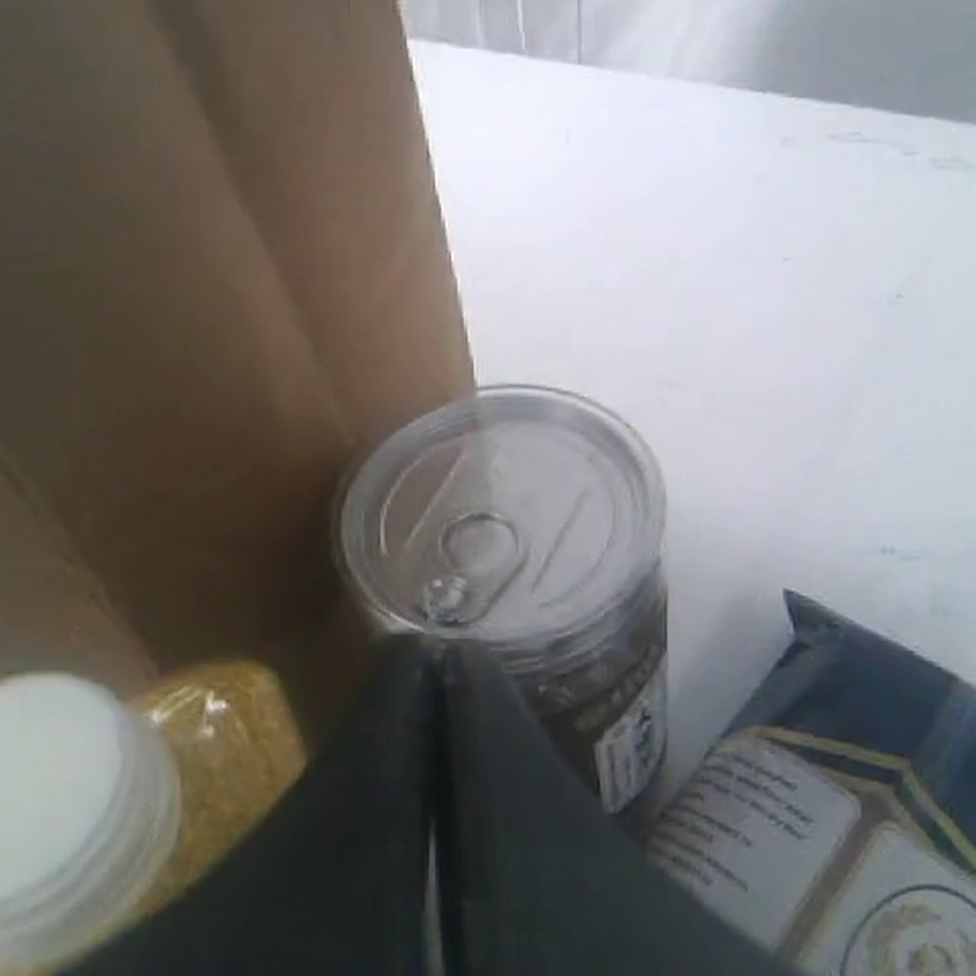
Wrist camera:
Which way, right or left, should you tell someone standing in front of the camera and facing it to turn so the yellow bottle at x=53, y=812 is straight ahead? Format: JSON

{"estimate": "right"}

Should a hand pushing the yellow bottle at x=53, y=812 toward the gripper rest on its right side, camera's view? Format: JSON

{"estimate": "no"}

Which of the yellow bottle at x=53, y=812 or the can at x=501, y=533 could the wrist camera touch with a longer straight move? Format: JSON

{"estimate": "the can"}

